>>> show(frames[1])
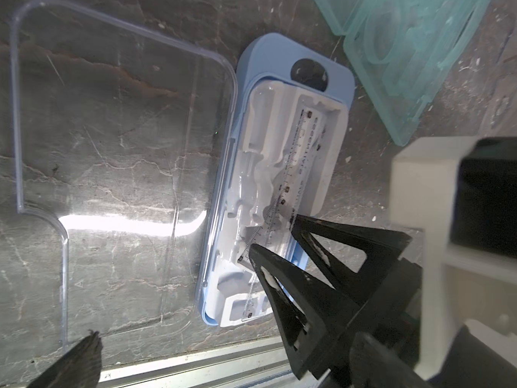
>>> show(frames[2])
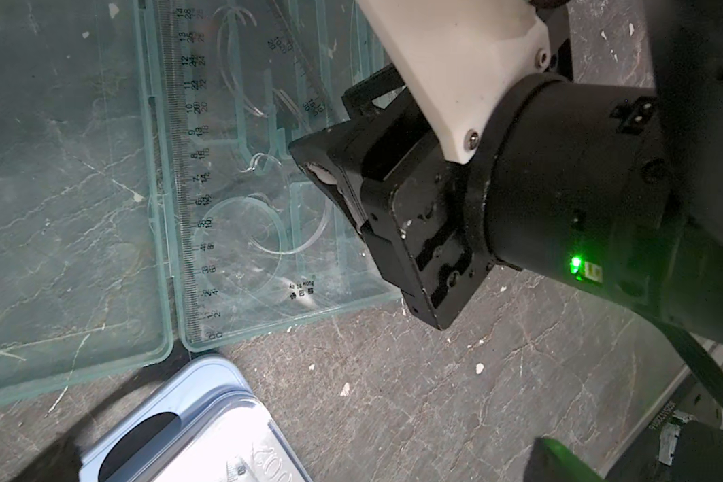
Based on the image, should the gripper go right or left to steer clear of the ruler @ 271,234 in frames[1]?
Left.
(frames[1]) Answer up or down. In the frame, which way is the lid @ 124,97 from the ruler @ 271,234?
Up.
